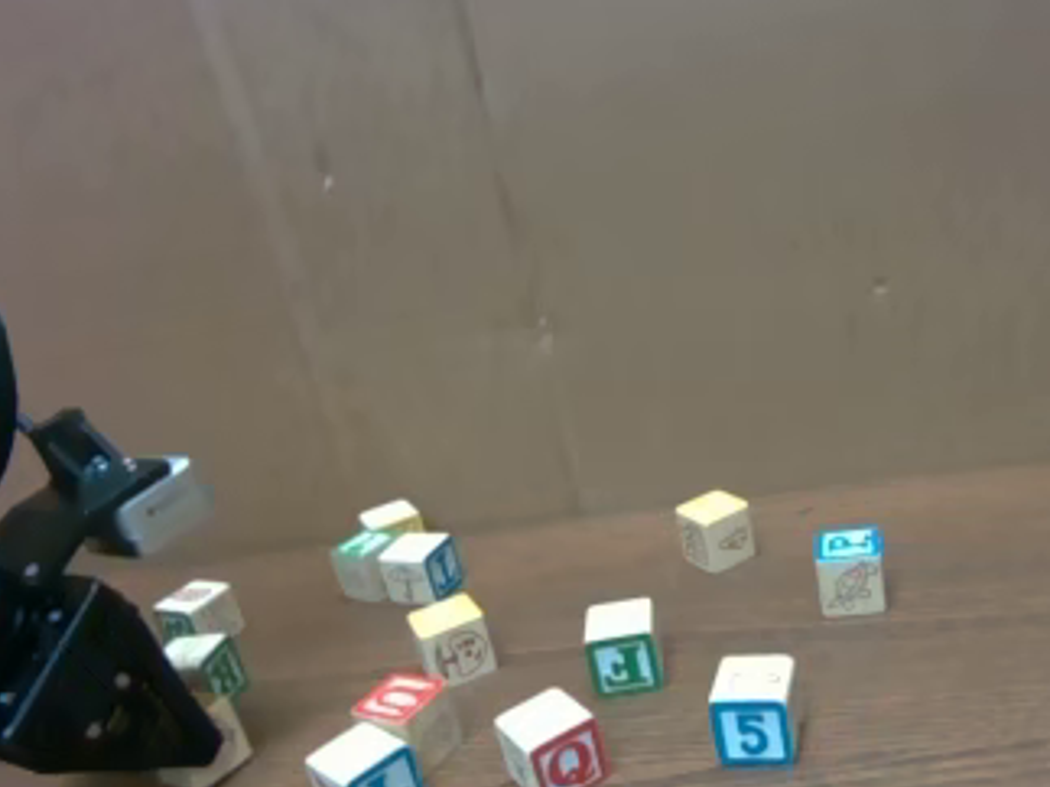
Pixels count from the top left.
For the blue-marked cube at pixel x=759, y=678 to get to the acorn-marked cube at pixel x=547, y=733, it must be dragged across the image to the left.
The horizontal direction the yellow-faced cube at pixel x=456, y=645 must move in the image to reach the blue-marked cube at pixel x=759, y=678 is right.
